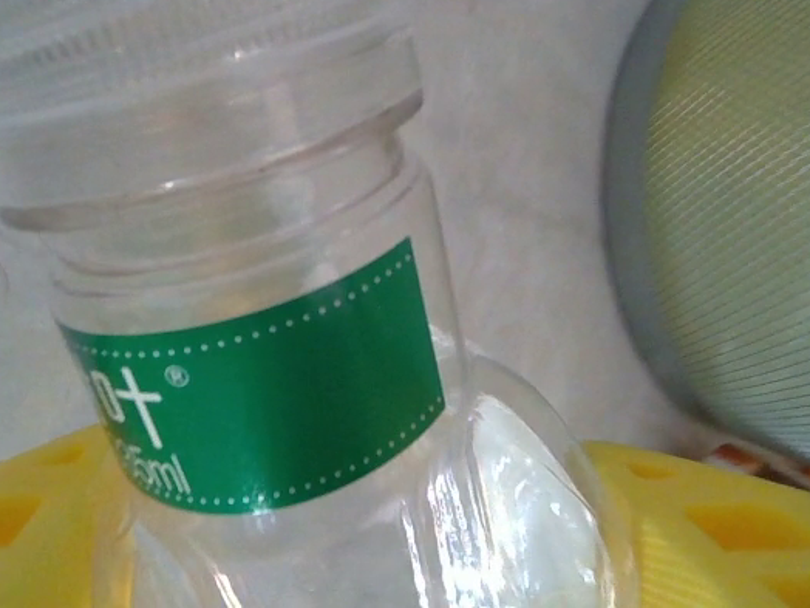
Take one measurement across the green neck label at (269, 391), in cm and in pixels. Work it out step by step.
Actual size ≈ 3.9 cm
Endpoints: (109, 433), (433, 350)
Apparent size = √((433 - 109)² + (433 - 350)²) = 334 px
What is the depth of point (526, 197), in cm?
20.1
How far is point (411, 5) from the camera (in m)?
0.179
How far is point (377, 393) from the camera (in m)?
0.068
